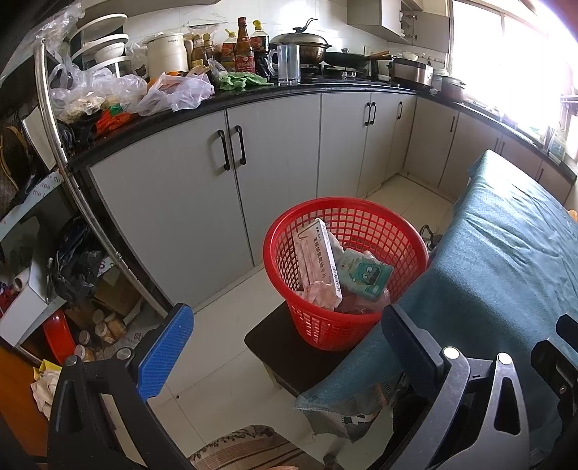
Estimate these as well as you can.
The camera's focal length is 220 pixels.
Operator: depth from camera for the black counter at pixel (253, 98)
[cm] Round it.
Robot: about 54 cm
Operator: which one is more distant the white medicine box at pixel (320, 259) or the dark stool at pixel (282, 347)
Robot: the dark stool
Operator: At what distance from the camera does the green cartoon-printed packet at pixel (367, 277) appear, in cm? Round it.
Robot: about 29 cm
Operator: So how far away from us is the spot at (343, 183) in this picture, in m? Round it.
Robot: about 1.15 m
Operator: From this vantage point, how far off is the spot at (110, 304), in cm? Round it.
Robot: about 68 cm
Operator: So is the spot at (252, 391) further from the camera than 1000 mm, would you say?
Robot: no
